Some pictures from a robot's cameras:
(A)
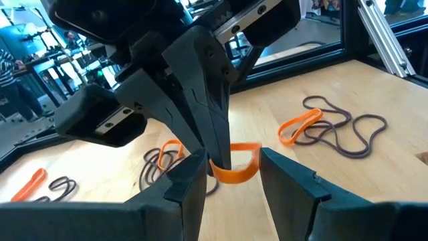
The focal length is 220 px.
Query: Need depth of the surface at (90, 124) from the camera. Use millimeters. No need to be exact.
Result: roughly 151 mm
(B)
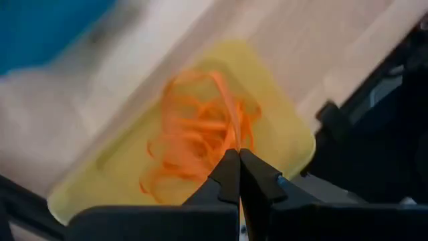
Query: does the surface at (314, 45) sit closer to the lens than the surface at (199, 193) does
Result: no
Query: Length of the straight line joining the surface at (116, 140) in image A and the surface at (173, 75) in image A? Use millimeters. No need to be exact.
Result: roughly 84 mm
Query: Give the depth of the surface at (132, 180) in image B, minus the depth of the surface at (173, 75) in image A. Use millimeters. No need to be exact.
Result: 96 mm
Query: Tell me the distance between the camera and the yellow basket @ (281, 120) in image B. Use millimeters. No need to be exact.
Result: roughly 254 mm
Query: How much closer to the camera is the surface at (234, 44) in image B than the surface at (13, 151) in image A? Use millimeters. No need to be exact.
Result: 242 mm
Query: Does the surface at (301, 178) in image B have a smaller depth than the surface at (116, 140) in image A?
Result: no
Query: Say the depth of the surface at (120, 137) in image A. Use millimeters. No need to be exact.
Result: roughly 184 mm
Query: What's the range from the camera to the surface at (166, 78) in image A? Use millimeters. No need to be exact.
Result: roughly 142 mm
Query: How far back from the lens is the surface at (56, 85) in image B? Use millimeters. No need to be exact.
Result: roughly 197 mm
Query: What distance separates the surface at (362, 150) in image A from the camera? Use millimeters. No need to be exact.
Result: roughly 218 mm
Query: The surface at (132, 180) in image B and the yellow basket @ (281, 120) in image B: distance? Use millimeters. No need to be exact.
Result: roughly 180 mm
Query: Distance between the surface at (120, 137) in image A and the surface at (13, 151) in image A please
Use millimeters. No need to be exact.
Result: roughly 455 mm
